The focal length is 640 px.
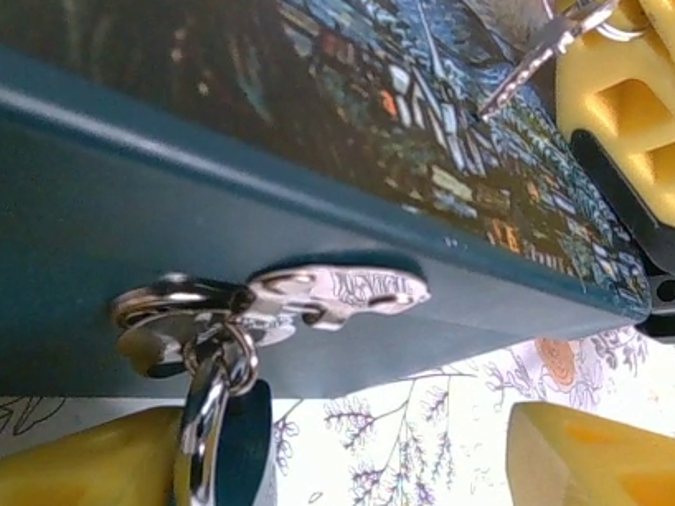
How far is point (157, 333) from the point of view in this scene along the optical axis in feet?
0.24

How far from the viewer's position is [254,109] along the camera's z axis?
0.05 metres

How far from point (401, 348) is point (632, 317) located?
0.04 metres

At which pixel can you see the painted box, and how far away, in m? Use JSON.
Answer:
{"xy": [139, 48], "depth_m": 0.039}

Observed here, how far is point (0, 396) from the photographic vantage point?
0.317 ft

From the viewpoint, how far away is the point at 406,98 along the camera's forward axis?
6.7 centimetres

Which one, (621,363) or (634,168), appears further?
(621,363)

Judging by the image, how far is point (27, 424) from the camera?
10.0cm

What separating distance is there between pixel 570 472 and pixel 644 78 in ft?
0.20

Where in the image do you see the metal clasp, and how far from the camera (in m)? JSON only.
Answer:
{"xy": [304, 297], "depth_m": 0.062}

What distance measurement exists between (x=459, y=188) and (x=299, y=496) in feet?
0.30

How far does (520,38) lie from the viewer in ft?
0.39

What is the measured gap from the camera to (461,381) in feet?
0.68

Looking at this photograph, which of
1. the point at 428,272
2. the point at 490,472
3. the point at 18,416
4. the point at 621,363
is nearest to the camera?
the point at 428,272

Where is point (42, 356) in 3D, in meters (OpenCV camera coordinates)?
(-0.036, 0.013, 0.080)

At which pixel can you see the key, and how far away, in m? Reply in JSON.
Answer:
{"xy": [542, 55], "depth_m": 0.093}

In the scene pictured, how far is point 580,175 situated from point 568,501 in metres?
0.06

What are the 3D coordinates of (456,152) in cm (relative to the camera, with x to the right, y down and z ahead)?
(1.3, -1.1, 7.2)

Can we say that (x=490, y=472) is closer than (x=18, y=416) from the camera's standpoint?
No

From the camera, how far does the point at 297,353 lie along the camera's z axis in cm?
10.3
